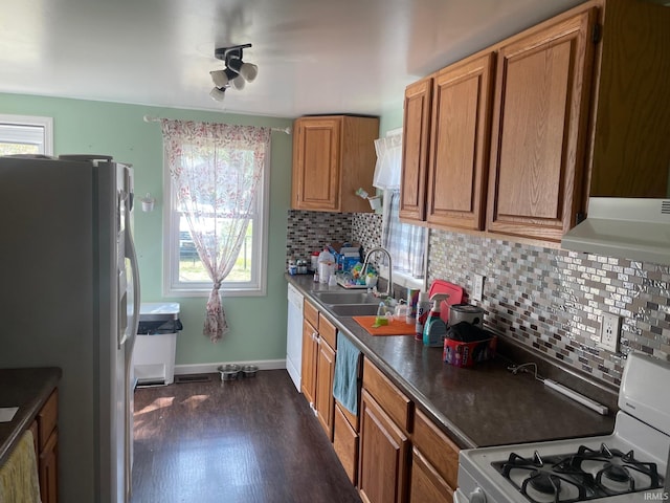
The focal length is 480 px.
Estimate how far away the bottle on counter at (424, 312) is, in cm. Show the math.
Opposite edges: (424, 291), (419, 339)
Physical size ≈ 25.4 cm
Apparent size = √((424 - 419)² + (339 - 291)²) = 48 px
Depth = focal length × physical size / apparent size = 480 × 25.4 / 48 = 254.0 cm
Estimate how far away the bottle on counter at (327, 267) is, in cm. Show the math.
Opposite edges: (326, 246), (326, 283)
Physical size ≈ 29.3 cm
Apparent size = 283 - 246 = 37 px
Depth = focal length × physical size / apparent size = 480 × 29.3 / 37 = 380.1 cm
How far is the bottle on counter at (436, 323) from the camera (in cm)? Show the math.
Opposite edges: (436, 293), (433, 347)
Physical size ≈ 25.3 cm
Apparent size = √((436 - 433)² + (347 - 293)²) = 54 px
Depth = focal length × physical size / apparent size = 480 × 25.3 / 54 = 224.9 cm
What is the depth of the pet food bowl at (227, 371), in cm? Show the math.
Opposite edges: (217, 371), (240, 371)
Physical size ≈ 19.5 cm
Apparent size = 240 - 217 = 23 px
Depth = focal length × physical size / apparent size = 480 × 19.5 / 23 = 407.0 cm
